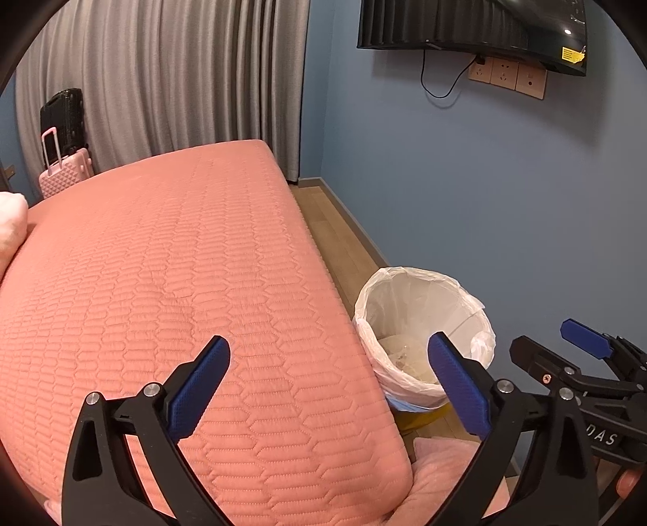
sensor-to-point (356,394) distance (cm) ... 29
point (242,205) or point (368,358) in front ... point (368,358)
camera-to-point (496,212) distance (cm) ... 55
Euclidean distance point (368,358) to point (320,91) (cm) ... 165
point (320,91) camera distance (cm) ... 137
distance camera to point (212,285) (cm) ... 39
